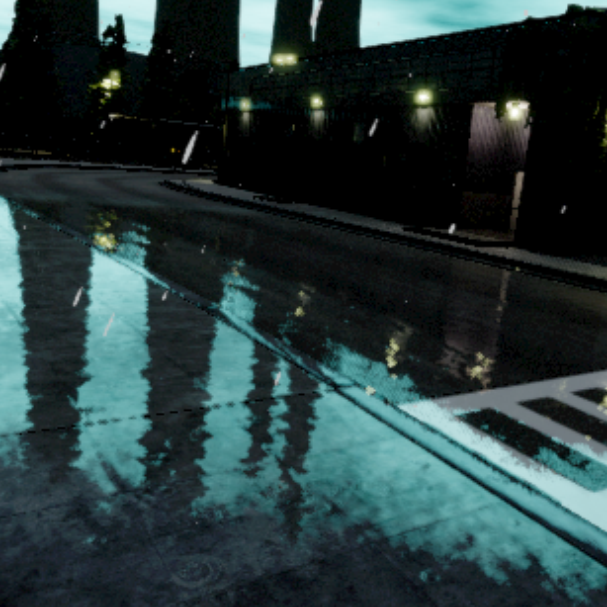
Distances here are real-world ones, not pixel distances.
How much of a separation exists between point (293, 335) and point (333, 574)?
20.1 feet

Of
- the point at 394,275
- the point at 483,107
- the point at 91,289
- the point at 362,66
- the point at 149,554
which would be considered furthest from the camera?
the point at 362,66

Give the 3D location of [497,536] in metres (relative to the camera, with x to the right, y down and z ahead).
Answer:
(1.35, 1.60, 4.29)

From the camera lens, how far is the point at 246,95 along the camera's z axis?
138 feet

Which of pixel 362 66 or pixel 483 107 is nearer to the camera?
pixel 483 107

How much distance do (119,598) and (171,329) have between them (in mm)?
5337

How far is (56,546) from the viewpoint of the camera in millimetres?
3958

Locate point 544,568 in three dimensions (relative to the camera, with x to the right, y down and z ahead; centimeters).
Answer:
(156, 170, 397)

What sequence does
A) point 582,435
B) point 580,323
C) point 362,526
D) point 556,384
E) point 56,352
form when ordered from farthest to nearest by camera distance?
point 580,323
point 556,384
point 56,352
point 582,435
point 362,526

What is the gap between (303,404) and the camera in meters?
6.41

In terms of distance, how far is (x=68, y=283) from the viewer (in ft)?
35.7

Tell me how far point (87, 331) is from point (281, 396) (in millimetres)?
3114

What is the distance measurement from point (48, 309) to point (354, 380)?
450cm

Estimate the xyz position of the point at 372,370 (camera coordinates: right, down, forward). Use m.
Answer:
(0.95, 0.89, 8.41)

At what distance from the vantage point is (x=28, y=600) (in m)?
3.50

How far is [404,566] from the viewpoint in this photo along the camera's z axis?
3.92 meters

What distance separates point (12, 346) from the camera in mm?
7493

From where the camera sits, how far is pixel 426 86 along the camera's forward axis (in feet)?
87.8

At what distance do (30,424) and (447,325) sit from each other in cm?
751

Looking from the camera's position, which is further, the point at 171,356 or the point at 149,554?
the point at 171,356

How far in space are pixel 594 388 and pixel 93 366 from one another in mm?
6374

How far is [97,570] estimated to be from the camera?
3.76m

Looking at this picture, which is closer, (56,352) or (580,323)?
(56,352)
